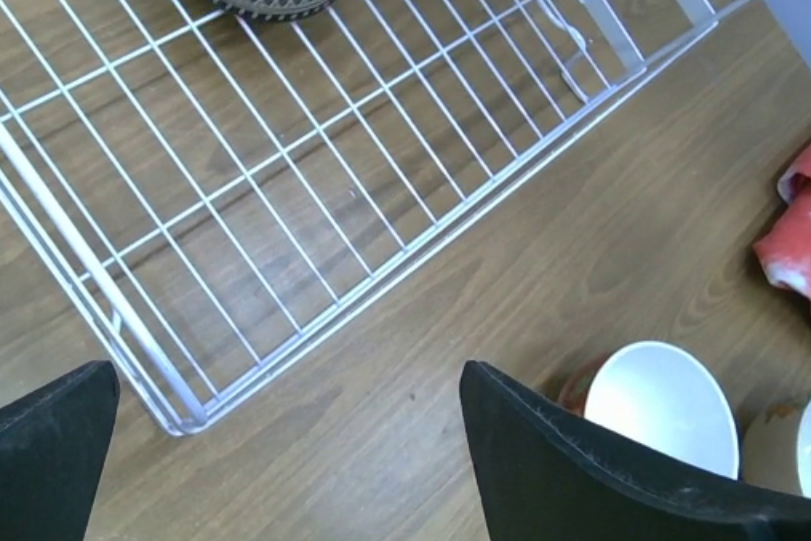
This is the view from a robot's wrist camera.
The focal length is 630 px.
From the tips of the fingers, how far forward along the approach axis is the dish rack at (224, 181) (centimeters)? Along where the gripper points, the separation between its tips and the dish rack at (224, 181) is 21.2 cm.
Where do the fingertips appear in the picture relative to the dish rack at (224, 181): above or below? In the picture, the fingertips are below the dish rack at (224, 181).
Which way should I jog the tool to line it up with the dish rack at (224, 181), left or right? To bring the tool in line with the dish rack at (224, 181), nudge it left.
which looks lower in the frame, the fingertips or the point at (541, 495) The point at (541, 495) is lower in the frame.
